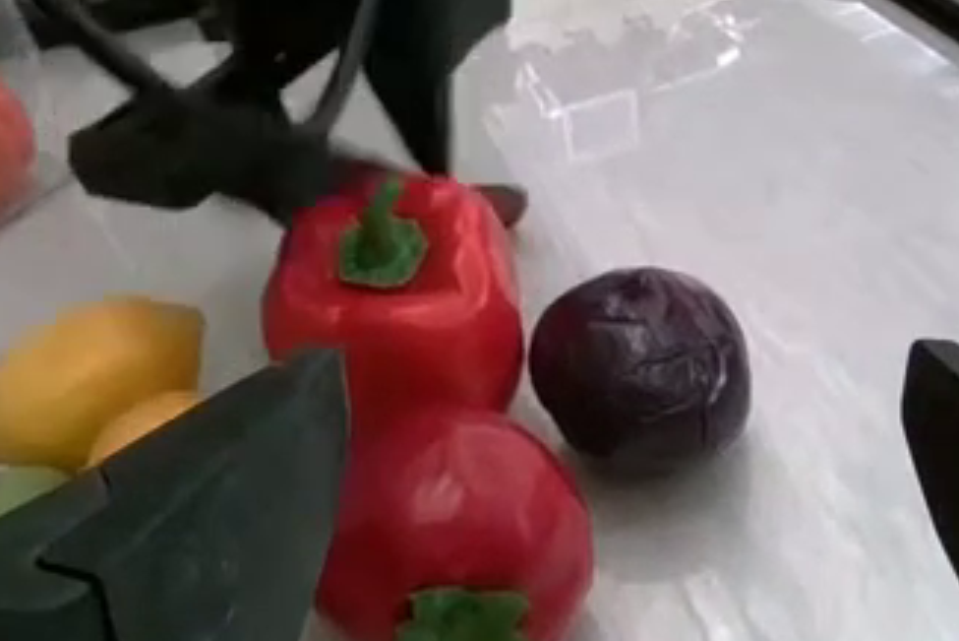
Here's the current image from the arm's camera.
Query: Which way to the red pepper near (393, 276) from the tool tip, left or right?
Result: left
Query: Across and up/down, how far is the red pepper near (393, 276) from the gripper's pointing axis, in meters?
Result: left 0.053 m; down 0.052 m
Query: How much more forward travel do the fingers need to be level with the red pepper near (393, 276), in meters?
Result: about 0.151 m
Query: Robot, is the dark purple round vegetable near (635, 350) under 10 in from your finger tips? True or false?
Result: true
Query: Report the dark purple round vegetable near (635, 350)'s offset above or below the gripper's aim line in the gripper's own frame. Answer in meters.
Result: down 0.068 m
